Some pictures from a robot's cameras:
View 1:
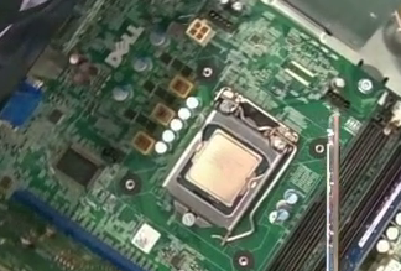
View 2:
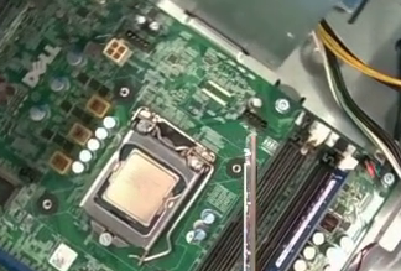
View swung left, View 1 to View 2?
No.

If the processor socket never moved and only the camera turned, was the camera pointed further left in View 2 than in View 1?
No.

